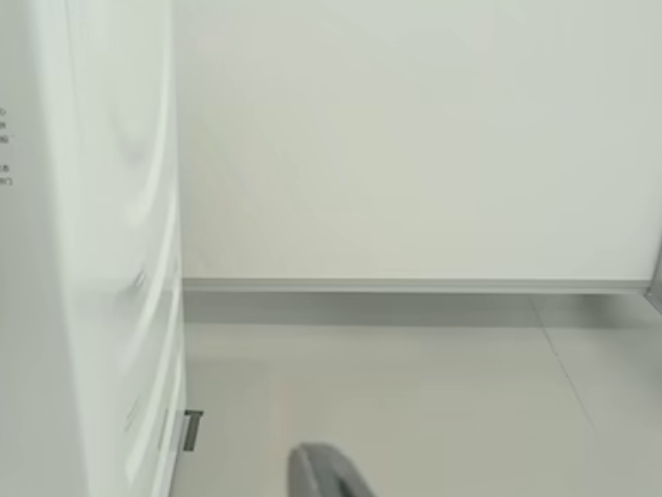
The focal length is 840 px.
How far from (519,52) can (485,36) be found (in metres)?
0.040

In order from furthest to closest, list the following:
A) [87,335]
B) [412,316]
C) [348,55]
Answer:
[412,316] → [348,55] → [87,335]

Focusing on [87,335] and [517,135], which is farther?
[517,135]

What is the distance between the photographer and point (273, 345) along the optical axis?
3.641ft

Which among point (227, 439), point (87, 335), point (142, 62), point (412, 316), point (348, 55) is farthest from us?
point (412, 316)

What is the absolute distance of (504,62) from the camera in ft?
3.366

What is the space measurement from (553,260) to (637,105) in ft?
0.631

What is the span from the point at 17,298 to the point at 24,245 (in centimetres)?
2.9

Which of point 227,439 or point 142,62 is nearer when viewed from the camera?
point 142,62

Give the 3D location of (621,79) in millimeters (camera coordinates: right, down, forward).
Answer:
(293, -172, 1045)

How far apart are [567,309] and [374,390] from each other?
0.349 meters

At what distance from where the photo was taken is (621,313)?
1248 mm

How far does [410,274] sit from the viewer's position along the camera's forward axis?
1.133 metres

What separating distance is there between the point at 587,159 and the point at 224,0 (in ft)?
1.459

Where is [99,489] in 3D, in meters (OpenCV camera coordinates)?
(-0.129, 0.137, 0.464)

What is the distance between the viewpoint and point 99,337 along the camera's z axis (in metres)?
0.456

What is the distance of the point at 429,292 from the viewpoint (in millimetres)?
1245

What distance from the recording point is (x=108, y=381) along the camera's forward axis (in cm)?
48.7

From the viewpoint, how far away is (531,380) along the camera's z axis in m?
1.069

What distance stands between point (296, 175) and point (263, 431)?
31.6cm

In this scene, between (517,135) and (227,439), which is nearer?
(227,439)

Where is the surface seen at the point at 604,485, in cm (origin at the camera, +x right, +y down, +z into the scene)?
(25.8, 23.1, 88.8)

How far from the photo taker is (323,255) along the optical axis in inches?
43.73
